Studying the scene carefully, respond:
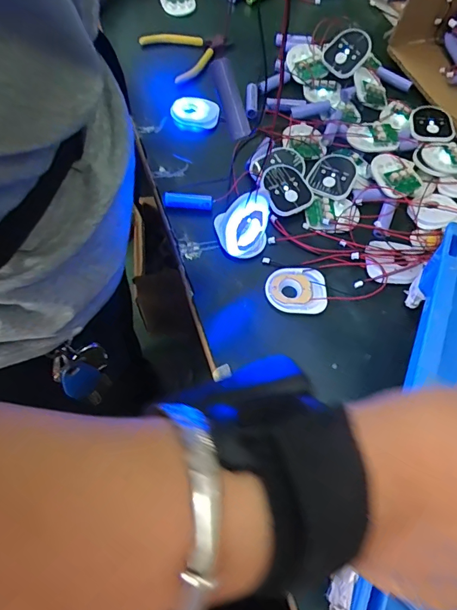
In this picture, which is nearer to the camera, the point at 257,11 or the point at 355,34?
the point at 355,34

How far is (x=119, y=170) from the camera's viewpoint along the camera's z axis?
0.908 feet

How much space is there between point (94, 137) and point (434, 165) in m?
0.392

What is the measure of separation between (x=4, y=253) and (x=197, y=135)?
34.5 centimetres

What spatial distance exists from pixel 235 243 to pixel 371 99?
34.1cm

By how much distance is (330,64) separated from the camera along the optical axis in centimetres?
55.4

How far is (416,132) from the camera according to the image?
516 mm

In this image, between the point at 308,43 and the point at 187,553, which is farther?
the point at 308,43

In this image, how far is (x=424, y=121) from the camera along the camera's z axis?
1.711 feet

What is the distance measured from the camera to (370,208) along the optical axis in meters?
0.469

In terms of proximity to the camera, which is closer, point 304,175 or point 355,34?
point 304,175

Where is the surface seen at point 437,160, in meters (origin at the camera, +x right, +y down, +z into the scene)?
(0.240, -0.166, 0.490)

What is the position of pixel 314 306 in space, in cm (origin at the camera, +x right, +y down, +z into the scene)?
(8.1, 0.1, 40.4)

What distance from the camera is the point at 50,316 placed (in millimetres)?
269

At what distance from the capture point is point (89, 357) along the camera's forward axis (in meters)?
0.349

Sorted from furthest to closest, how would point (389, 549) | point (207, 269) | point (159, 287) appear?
point (159, 287) → point (207, 269) → point (389, 549)

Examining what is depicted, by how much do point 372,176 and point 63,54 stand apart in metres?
0.365

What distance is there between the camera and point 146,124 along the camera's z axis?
0.513 meters

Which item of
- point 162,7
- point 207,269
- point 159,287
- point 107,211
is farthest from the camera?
point 159,287

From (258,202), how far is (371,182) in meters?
0.200

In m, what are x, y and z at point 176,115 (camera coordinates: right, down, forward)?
(-0.063, -0.228, 0.514)

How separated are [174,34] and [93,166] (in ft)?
1.486

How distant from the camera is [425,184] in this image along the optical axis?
18.59 inches
